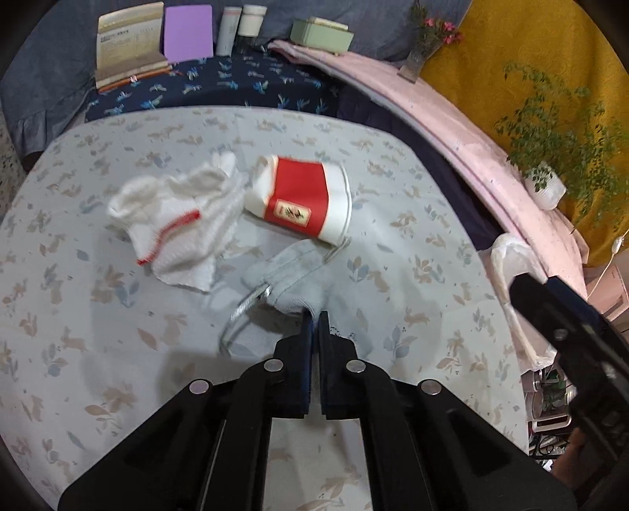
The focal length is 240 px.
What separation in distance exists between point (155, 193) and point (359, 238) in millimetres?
186

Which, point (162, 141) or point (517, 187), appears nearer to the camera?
point (162, 141)

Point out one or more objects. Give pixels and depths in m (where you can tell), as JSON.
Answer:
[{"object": "silvery cord", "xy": [246, 304]}, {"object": "red-and-white paper cup", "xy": [303, 199], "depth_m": 0.192}]

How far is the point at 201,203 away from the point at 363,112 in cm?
70.0

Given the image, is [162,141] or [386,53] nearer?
[162,141]

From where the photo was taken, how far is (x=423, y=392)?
6.1cm

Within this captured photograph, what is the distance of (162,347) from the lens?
130mm

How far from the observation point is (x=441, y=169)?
1.808 ft

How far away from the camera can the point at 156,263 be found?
143 mm

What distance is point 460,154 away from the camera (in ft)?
1.348

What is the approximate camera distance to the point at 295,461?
0.380 feet

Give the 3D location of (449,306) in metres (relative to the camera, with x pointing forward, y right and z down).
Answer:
(0.220, 0.139, 0.054)

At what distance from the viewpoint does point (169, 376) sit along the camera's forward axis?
4.83 inches

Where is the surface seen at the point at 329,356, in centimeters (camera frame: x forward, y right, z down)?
(8.8, 0.6, 3.9)

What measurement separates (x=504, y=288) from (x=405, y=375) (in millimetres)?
209

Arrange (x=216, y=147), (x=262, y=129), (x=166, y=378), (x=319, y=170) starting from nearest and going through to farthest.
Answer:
1. (x=166, y=378)
2. (x=319, y=170)
3. (x=216, y=147)
4. (x=262, y=129)

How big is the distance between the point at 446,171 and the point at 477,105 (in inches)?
25.83

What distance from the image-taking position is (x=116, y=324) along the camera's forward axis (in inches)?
4.86
